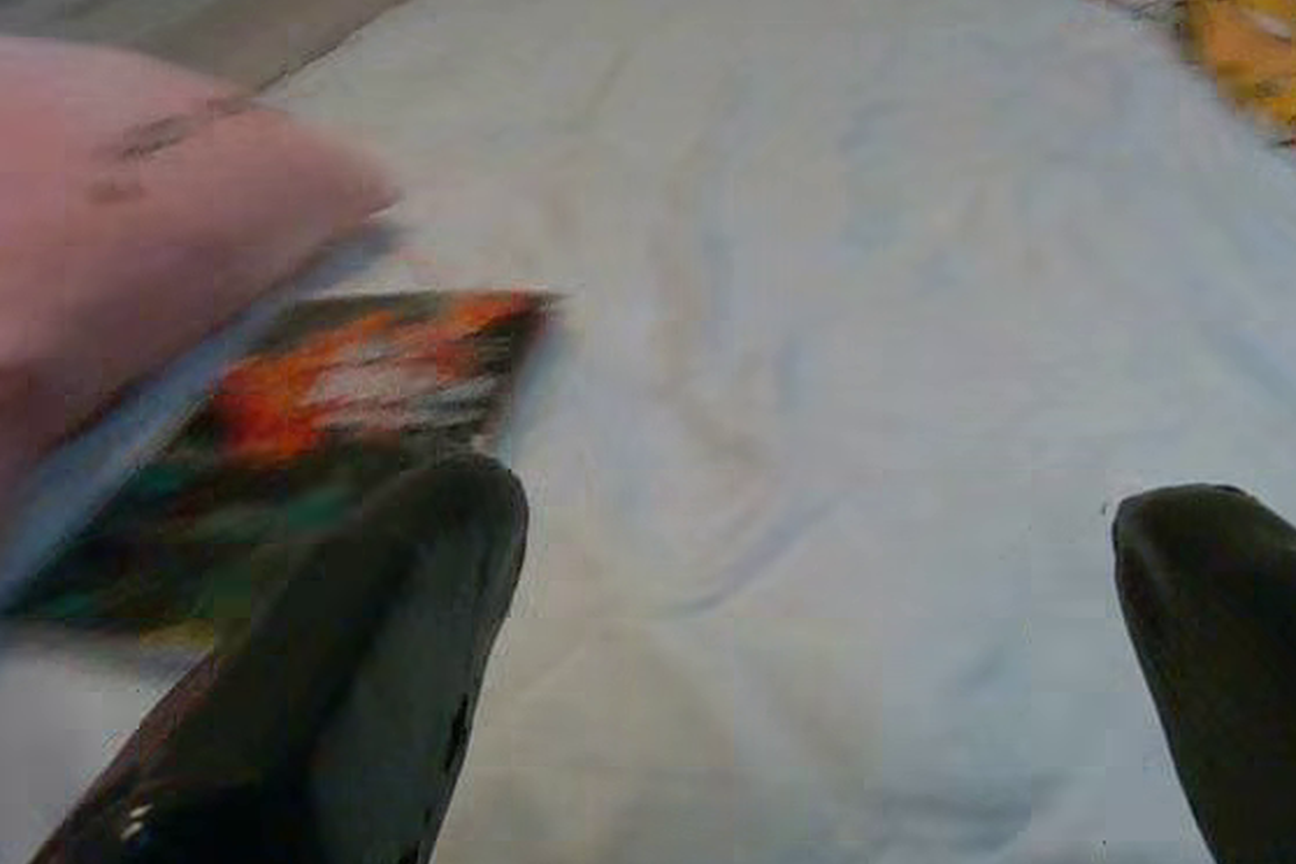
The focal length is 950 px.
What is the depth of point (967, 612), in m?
0.313
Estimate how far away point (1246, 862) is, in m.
0.078
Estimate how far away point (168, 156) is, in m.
0.402
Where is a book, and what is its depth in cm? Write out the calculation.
Position in the image: (358, 386)
Opposite edges: (56, 631), (503, 293)
Span in the image = √((503 - 56)² + (631 - 293)²) = 560 px
Actual span ≈ 21.6 cm
Depth = focal length × actual span / span in the image = 950 × 21.6 / 560 = 36.6 cm
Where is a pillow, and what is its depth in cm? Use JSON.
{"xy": [159, 198], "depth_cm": 38.9}
